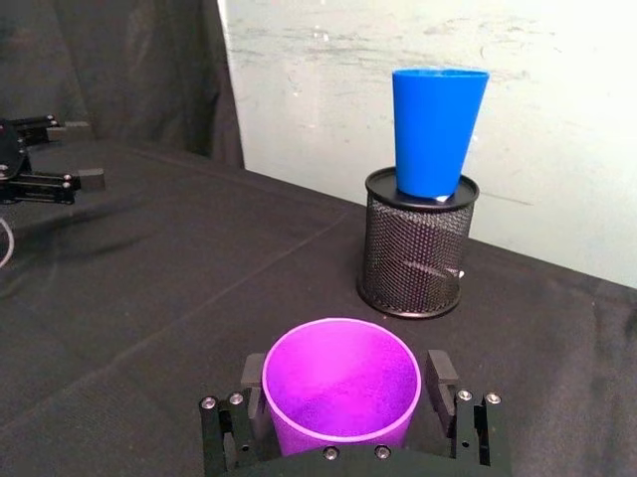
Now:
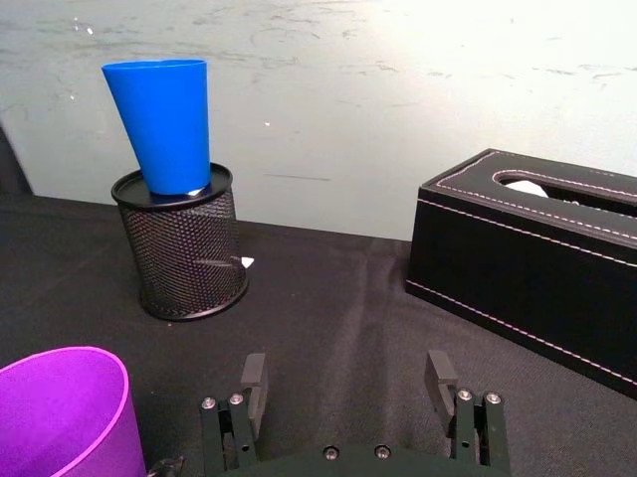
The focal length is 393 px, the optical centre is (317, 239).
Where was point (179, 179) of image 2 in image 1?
[429, 183]
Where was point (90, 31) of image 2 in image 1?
[326, 37]
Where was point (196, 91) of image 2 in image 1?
[473, 103]
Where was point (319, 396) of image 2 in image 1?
[544, 435]
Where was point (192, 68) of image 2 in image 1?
[473, 79]
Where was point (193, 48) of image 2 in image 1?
[417, 56]
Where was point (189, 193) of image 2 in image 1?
[437, 198]
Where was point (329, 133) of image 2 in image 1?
[546, 155]
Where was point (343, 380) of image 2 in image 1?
[572, 427]
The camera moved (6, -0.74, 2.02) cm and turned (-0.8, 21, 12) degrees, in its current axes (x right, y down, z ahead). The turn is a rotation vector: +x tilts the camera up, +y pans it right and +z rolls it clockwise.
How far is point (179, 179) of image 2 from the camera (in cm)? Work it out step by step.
Match in image 1: (429, 183)
Lens distortion: small
With the camera's turn undone = (429, 183) rotated by (0.8, -21, -12) degrees = (269, 173)
Parallax in x = 269 - 179 = 90 px
Pixels from centre = 269 - 317 = -48 px
Depth = (focal length × move right - pixels from centre × move ahead) / parallax = (393 × 6 - (-48) × 2.02) / 90 = (2358 - (-96.96)) / 90 = 2454.96 / 90 = 27.3 cm
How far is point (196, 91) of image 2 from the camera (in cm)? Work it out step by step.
Match in image 1: (473, 103)
Lens distortion: small
With the camera's turn undone = (473, 103) rotated by (0.8, -21, -12) degrees = (293, 92)
Parallax in x = 293 - 196 = 97 px
Pixels from centre = 293 - 317 = -24 px
Depth = (focal length × move right - pixels from centre × move ahead) / parallax = (393 × 6 - (-24) × 2.02) / 97 = (2358 - (-48.48)) / 97 = 2406.48 / 97 = 24.8 cm
